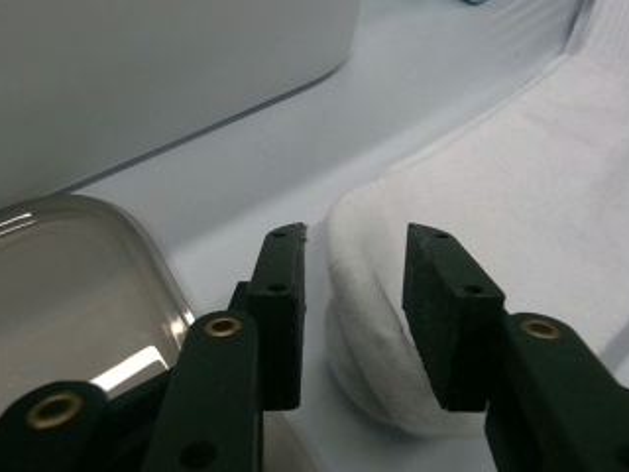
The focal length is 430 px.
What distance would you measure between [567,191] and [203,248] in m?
0.134

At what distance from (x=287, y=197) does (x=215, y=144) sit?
4.0cm

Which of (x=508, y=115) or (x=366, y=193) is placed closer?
(x=366, y=193)

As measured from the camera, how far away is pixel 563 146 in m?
0.171

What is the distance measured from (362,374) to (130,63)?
114 millimetres

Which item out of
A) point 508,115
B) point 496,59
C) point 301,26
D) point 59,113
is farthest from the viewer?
point 496,59

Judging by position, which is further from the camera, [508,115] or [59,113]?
[508,115]

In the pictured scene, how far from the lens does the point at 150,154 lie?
16.8 cm

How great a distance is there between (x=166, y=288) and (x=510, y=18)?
8.46 inches

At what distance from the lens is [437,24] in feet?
0.712

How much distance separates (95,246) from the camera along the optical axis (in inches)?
5.56

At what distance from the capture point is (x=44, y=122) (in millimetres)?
129

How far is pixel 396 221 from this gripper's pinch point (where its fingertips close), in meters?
0.038

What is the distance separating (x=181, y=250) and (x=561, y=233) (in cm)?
12.9

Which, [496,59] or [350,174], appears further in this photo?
[496,59]

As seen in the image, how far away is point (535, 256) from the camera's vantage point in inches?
5.41

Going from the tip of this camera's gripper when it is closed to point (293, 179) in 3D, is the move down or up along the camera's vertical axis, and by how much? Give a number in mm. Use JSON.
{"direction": "up", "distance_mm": 29}

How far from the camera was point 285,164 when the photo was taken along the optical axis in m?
0.167

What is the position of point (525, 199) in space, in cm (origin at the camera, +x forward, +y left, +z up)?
(15.5, -7.7, 1.3)

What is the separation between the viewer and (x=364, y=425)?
0.112m

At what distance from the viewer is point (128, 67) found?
131mm

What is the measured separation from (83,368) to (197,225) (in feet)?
0.188

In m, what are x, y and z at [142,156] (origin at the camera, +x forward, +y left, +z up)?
(0.167, 0.068, 0.031)

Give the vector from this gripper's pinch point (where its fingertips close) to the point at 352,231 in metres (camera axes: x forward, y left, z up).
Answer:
(0.025, -0.003, 0.009)

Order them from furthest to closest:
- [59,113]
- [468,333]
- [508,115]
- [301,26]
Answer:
[508,115], [301,26], [59,113], [468,333]

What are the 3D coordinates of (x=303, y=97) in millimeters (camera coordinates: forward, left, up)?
(186, 5, 61)

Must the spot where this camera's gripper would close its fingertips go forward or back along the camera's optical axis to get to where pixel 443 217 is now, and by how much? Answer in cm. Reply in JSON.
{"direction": "forward", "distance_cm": 3.5}
